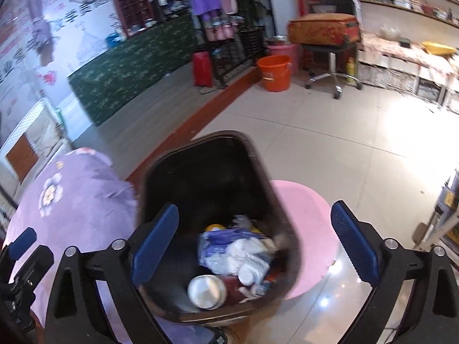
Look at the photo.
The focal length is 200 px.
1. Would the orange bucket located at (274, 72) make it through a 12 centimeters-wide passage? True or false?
False
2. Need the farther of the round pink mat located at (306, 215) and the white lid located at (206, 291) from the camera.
The round pink mat
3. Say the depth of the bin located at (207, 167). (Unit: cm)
37.4 centimeters
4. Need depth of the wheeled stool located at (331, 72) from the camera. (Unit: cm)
145.6 centimeters
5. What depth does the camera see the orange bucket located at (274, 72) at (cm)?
147.5 centimeters
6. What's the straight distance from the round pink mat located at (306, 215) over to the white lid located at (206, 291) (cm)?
34.2 centimeters
